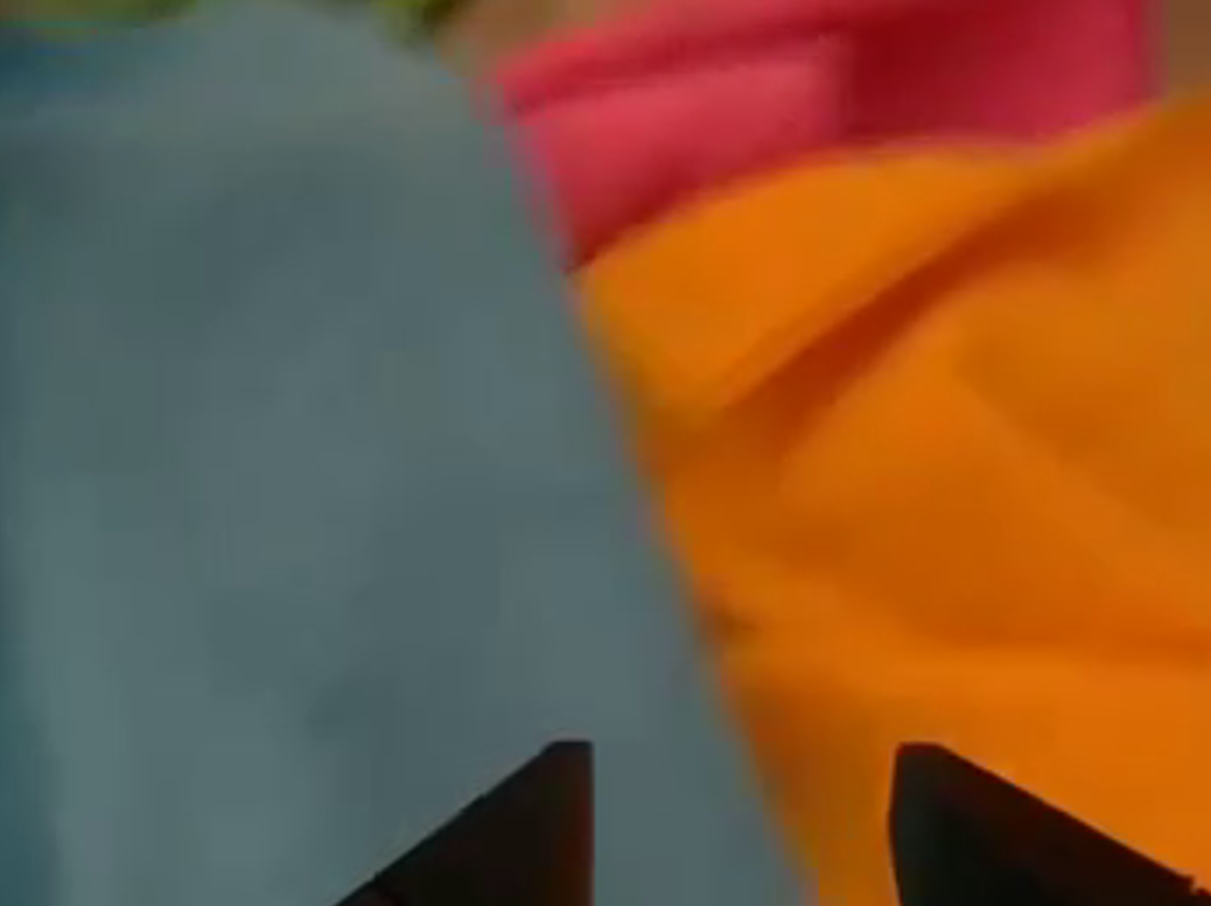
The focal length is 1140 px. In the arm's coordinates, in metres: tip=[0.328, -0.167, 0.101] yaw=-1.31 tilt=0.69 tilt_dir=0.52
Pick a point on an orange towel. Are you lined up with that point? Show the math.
Orange towel: at (1097, 425)
Where the gripper would land if lowered vertically: (828, 882)
Gap right in the image ≈ 0.050 m
Gap up in the image ≈ 0.075 m
Image right, in the arm's axes = (cos(yaw), sin(yaw)) = (cos(-1.31), sin(-1.31)) = (0.258, -0.966)
Image up, in the arm's axes = (-sin(yaw), cos(yaw)) = (0.966, 0.258)
Move = gap right × image right + gap up × image up = 0.050 × (0.258, -0.966) + 0.075 × (0.966, 0.258) = (0.085, -0.029) m
New position = tip + move = (0.328, -0.167) + (0.085, -0.029) = (0.413, -0.196) m
Length of the move = √(0.085² + (-0.029)²) = 0.090 m
Lined up (within 0.02 m)? 0.090 ≥ 0.02, so no
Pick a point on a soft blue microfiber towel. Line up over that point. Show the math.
Soft blue microfiber towel: at (96, 550)
Where the gripper would land if lowered vertically: (828, 882)
Gap right in the image ≈ -0.105 m
Gap up in the image ≈ 0.048 m
Image right, in the arm's axes = (cos(yaw), sin(yaw)) = (cos(-1.31), sin(-1.31)) = (0.258, -0.966)
Image up, in the arm's axes = (-sin(yaw), cos(yaw)) = (0.966, 0.258)
Move = gap right × image right + gap up × image up = -0.105 × (0.258, -0.966) + 0.048 × (0.966, 0.258) = (0.019, 0.114) m
New position = tip + move = (0.328, -0.167) + (0.019, 0.114) = (0.347, -0.053) m
Length of the move = √(0.019² + 0.114²) = 0.116 m
Lined up already (within 0.02 m)? 0.116 ≥ 0.02, so no
